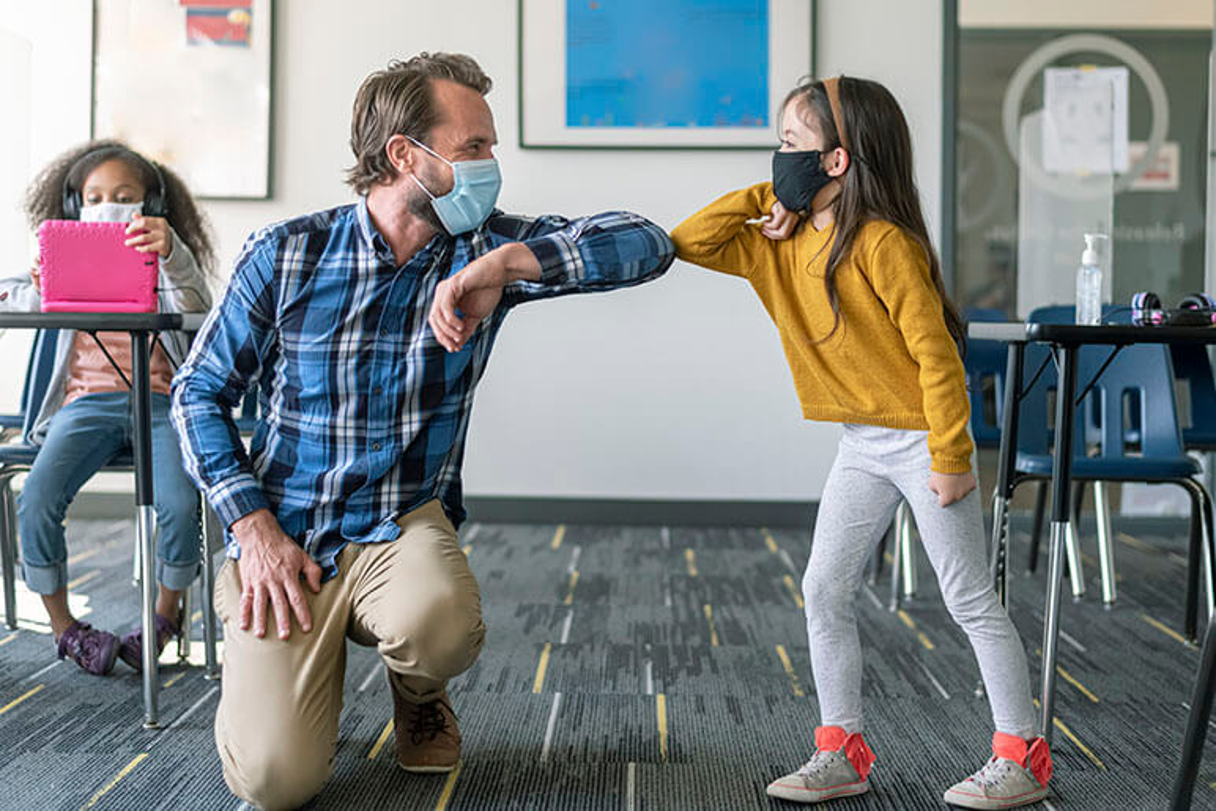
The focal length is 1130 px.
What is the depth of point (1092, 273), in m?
2.289
